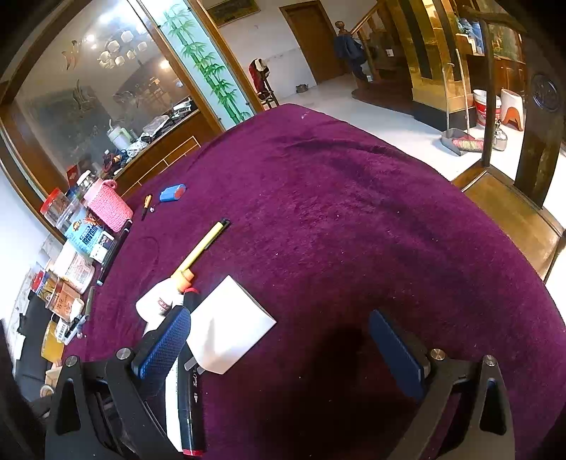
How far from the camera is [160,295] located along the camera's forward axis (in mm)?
181

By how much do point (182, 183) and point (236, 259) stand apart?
1.063 ft

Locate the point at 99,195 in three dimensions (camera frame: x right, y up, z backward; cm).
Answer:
(-43.5, 11.7, -38.2)

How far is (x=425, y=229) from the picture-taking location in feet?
0.434

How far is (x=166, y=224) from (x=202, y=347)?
27.3cm

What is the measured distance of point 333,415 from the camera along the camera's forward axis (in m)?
0.091

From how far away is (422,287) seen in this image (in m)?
0.113

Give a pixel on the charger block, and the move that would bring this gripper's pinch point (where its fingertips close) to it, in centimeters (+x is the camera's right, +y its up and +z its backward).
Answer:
(229, 325), offset (-3.2, -1.5, 0.1)

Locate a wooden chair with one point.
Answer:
(513, 208)

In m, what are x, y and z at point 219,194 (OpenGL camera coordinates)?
(-0.089, 0.074, -0.312)

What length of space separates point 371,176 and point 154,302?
9.48 inches

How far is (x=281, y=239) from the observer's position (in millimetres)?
197

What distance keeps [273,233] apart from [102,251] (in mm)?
480

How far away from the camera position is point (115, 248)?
378mm

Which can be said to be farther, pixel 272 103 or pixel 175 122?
pixel 272 103

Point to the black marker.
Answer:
(189, 400)

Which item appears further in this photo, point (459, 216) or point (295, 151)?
point (295, 151)

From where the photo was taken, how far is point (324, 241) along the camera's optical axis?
174 millimetres

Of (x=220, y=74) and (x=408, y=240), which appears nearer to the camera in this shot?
(x=408, y=240)

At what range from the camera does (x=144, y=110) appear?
3.050ft
